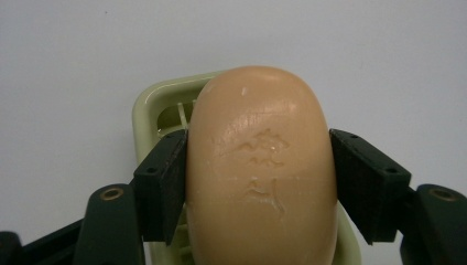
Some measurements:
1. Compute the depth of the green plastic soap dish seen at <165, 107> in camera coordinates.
That's 13.3 cm.
